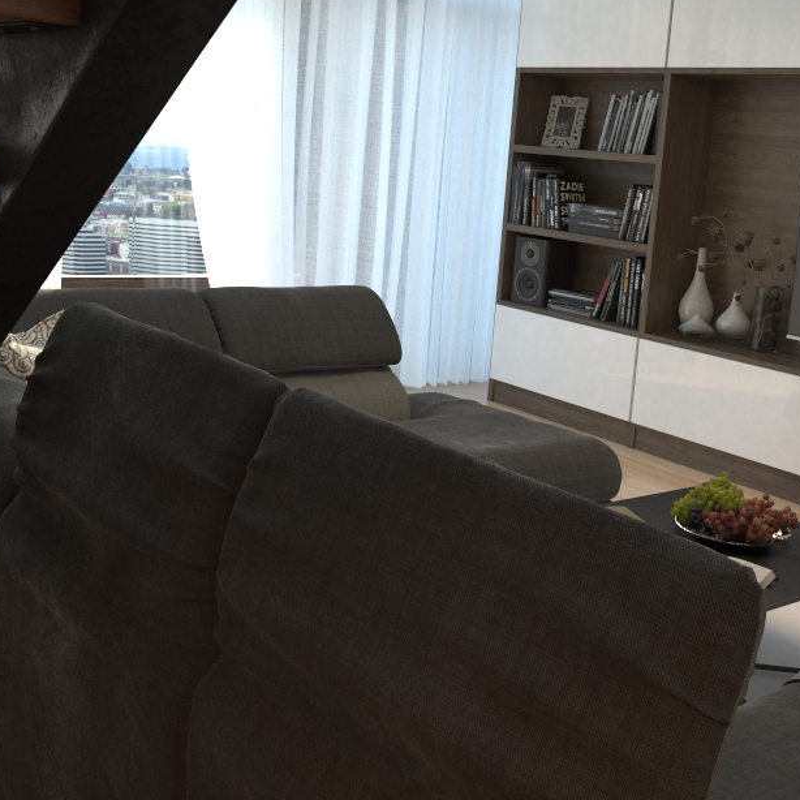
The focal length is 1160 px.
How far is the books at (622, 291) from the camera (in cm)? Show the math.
Edge pixels: (626, 258), (619, 325)
True size ≈ 31.8 cm
Size in pixels = √((626 - 619)² + (325 - 258)²) = 67 px
Distance from the camera = focal length × true size / size in pixels = 1160 × 31.8 / 67 = 550.6 cm
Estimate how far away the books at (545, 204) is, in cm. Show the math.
Edge pixels: (548, 174), (546, 228)
True size ≈ 26.2 cm
Size in pixels = √((548 - 546)² + (228 - 174)²) = 54 px
Distance from the camera = focal length × true size / size in pixels = 1160 × 26.2 / 54 = 562.8 cm
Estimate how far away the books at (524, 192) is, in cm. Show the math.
Edge pixels: (528, 161), (528, 225)
True size ≈ 32.2 cm
Size in pixels = 225 - 161 = 64 px
Distance from the camera = focal length × true size / size in pixels = 1160 × 32.2 / 64 = 583.6 cm
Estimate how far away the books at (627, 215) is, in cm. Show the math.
Edge pixels: (634, 183), (622, 240)
True size ≈ 26.3 cm
Size in pixels = √((634 - 622)² + (240 - 183)²) = 58 px
Distance from the camera = focal length × true size / size in pixels = 1160 × 26.3 / 58 = 526.0 cm
